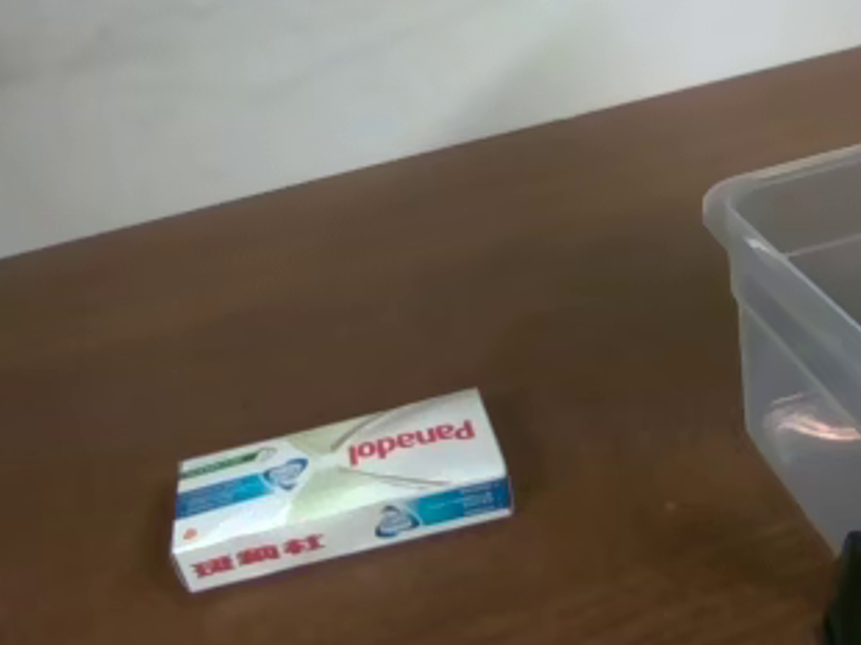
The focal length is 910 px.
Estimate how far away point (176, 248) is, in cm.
59.4
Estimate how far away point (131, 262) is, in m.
0.591
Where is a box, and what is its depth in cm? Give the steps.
Position in the image: (340, 493)
Endpoints: (174, 531), (497, 450)
Span in pixels = √((497 − 174)² + (531 − 450)²) = 333 px
Actual span ≈ 12.1 cm
Depth = focal length × actual span ÷ span in pixels = 910 × 12.1 ÷ 333 = 33.1 cm
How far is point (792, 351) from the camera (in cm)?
26.0
